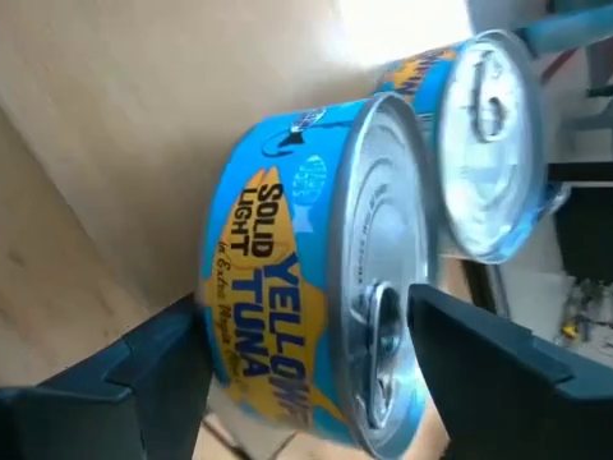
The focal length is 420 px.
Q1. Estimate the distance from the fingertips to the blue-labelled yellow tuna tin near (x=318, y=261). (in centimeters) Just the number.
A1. 3.9

